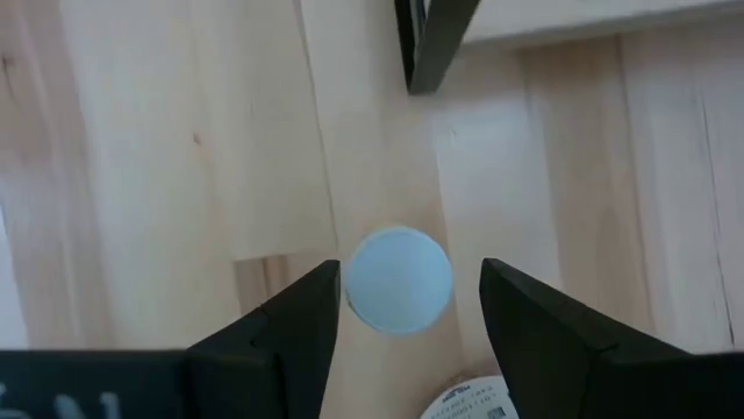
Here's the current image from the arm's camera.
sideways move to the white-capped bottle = left by 6 millimetres
